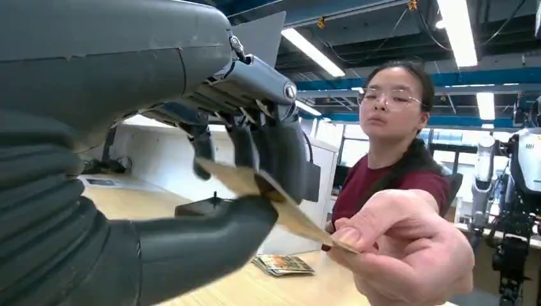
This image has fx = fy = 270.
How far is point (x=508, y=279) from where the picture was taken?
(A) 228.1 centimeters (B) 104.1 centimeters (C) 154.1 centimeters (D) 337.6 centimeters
C
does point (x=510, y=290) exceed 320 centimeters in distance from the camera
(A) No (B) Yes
A
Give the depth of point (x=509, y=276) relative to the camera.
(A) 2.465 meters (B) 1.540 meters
B
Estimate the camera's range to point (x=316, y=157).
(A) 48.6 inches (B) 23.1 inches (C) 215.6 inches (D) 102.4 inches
B
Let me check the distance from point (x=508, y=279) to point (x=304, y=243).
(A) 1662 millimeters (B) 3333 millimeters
A
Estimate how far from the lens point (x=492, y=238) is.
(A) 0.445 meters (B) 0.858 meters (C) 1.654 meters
C
